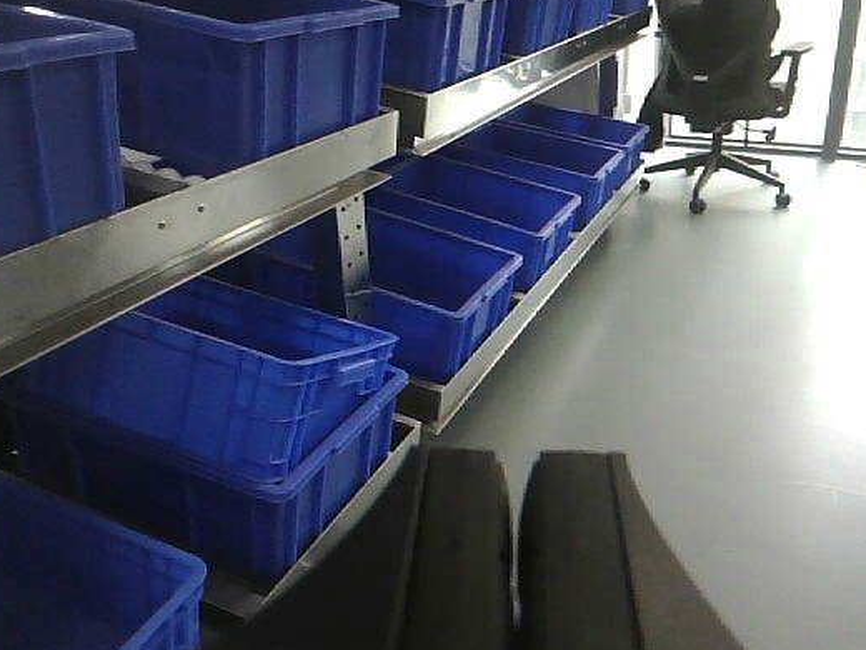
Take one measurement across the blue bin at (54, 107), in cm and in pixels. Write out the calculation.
Actual size ≈ 19.5 cm
Edge pixels: (54, 15), (54, 234)
Size in pixels = 234 - 15 = 219 px
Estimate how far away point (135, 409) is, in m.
1.090
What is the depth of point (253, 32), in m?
0.888
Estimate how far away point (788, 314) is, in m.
2.357
